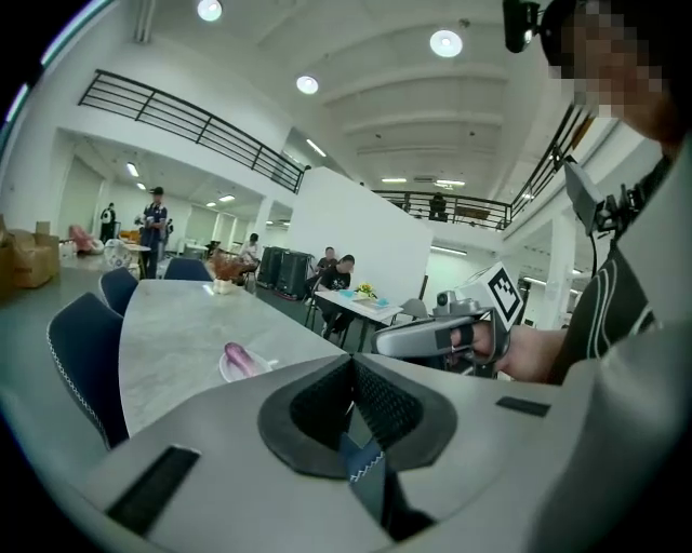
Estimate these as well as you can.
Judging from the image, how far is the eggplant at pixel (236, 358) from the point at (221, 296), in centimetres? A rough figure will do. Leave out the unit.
60
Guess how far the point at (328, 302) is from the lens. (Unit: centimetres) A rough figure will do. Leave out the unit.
203
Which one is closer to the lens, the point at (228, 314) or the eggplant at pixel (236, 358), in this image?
eggplant at pixel (236, 358)
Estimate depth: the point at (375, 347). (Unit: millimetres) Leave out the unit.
161
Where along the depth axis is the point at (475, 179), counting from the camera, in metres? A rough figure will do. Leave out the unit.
5.04
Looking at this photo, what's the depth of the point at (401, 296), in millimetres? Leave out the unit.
2983
